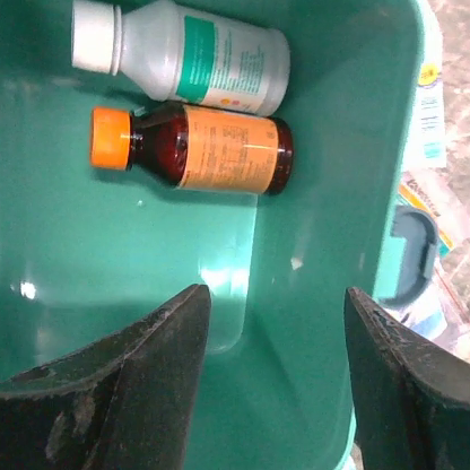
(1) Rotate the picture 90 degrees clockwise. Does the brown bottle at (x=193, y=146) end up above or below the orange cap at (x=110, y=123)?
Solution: Below
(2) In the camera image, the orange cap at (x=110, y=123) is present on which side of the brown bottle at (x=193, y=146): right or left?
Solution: Left
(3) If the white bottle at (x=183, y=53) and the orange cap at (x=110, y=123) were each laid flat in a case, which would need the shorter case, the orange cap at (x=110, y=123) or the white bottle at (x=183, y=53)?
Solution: The orange cap
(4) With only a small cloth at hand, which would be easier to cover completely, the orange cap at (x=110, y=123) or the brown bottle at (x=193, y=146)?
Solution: The orange cap
